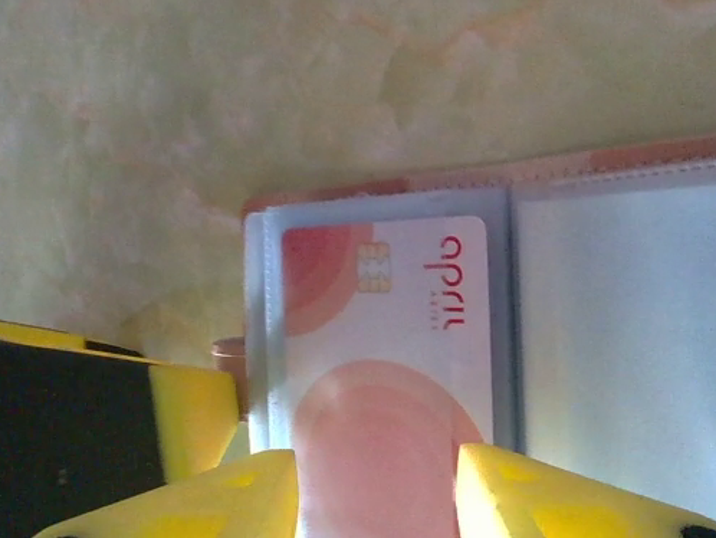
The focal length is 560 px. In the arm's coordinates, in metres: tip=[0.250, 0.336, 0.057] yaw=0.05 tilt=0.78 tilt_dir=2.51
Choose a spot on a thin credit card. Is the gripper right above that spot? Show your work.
Thin credit card: at (387, 321)
Going straight down, the gripper lands at: (471, 426)
Error right in the picture: about -0.020 m
Error up in the picture: about 0.021 m
Picture right, in the arm's axes = (cos(yaw), sin(yaw)) = (cos(0.05), sin(0.05)) = (0.999, 0.050)
Picture up, in the arm's axes = (-sin(yaw), cos(yaw)) = (-0.050, 0.999)
Move = error right * picture right + error up * picture up = -0.020 * (0.999, 0.050) + 0.021 * (-0.050, 0.999) = (-0.021, 0.020) m
Target = tip + move = (0.250, 0.336) + (-0.021, 0.020) = (0.229, 0.356) m
Distance to move = sqrt((-0.021)^2 + 0.020^2) = 0.029 m
Lined up (within 0.02 m)? 0.029 >= 0.02, so no
